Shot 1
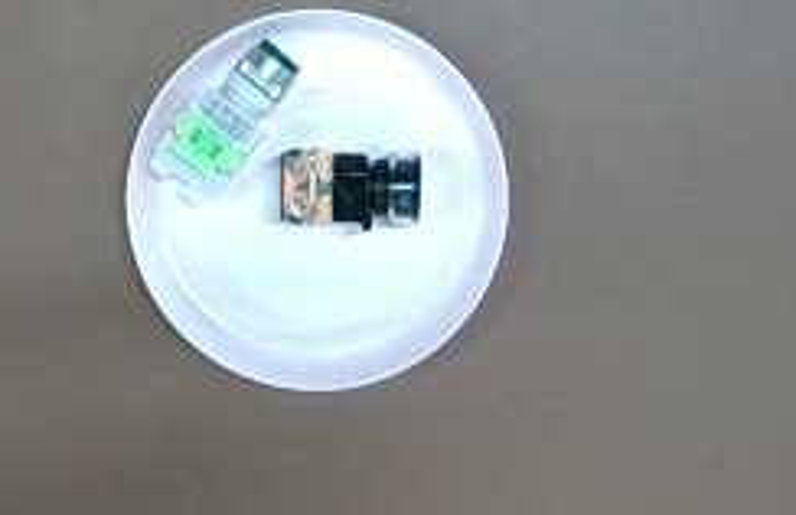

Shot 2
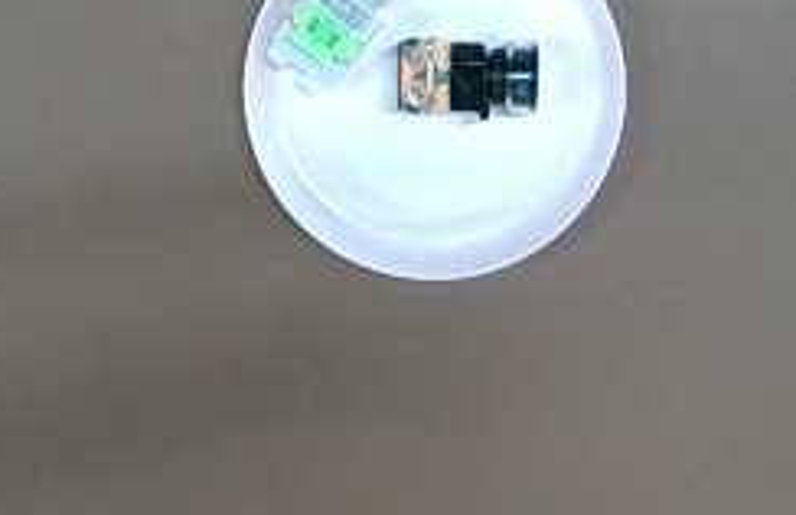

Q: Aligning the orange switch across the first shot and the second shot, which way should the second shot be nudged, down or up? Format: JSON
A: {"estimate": "down"}
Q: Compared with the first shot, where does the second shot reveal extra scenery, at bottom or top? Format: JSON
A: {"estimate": "bottom"}
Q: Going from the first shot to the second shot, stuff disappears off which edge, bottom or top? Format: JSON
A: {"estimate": "top"}
